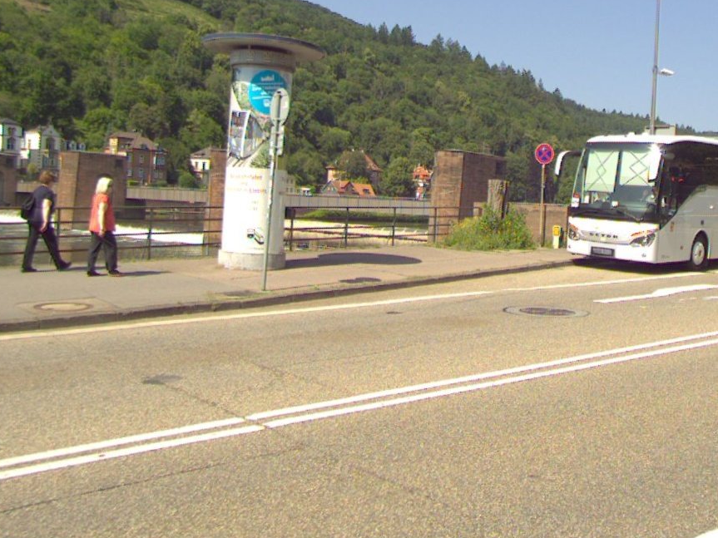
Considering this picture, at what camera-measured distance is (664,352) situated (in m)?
8.65

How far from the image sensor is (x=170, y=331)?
1009cm

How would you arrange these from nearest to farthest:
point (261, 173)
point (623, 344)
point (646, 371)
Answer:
point (646, 371) < point (623, 344) < point (261, 173)

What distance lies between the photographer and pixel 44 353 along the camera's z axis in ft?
28.2

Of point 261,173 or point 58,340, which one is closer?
point 58,340

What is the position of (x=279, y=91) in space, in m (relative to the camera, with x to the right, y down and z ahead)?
(-1.28, -2.75, 13.15)

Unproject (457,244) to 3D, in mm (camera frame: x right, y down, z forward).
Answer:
(2747, -646, 22558)

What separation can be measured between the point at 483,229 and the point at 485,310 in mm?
11681

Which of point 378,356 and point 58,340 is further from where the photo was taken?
point 58,340

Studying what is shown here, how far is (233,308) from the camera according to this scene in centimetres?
1200

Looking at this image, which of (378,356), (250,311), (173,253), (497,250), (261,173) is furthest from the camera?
(497,250)

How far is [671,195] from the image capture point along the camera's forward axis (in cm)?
2064

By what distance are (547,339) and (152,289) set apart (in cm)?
610

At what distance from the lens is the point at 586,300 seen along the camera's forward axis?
43.2ft

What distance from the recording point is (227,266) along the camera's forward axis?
1574 cm

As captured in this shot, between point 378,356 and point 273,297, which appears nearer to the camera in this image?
point 378,356

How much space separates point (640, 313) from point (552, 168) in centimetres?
984

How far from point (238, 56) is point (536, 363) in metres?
9.69

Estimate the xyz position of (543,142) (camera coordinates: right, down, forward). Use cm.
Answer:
(569, -372, 2469)

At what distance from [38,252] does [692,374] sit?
35.4 ft

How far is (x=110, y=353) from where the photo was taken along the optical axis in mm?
8492

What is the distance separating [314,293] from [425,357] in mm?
5478

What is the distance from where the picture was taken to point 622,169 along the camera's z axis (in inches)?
801
